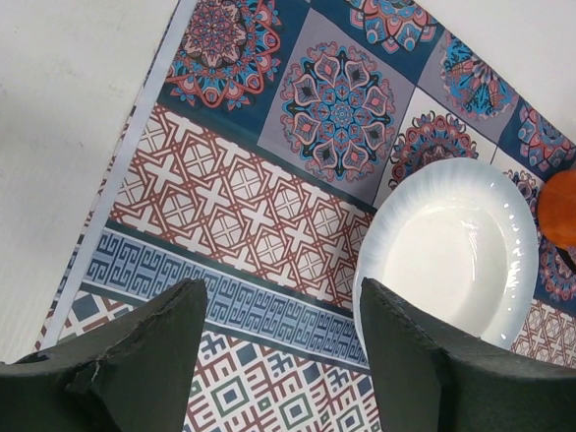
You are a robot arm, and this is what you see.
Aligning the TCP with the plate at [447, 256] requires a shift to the right.
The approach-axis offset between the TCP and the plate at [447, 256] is 14 cm.
